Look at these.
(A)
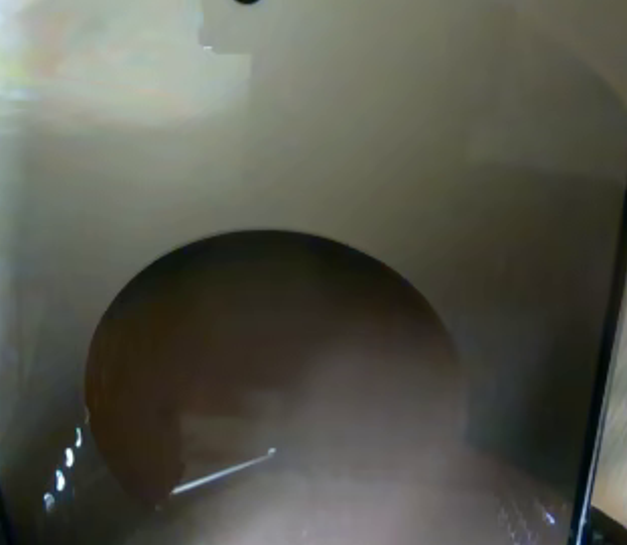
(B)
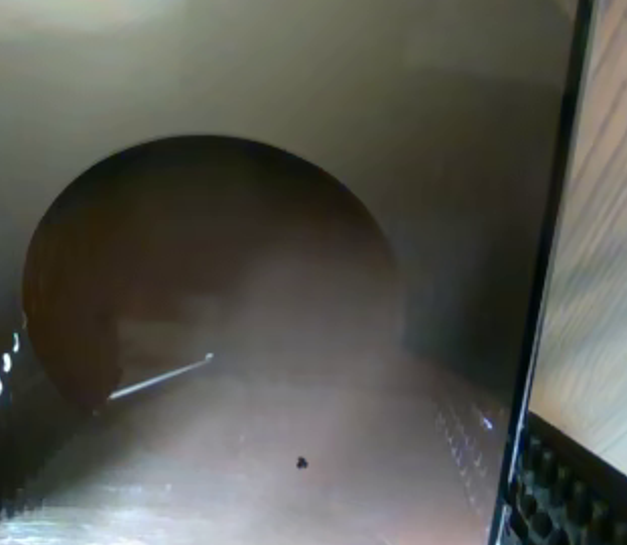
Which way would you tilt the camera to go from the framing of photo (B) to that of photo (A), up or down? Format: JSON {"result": "up"}
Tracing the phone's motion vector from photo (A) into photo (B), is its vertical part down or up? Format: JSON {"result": "up"}
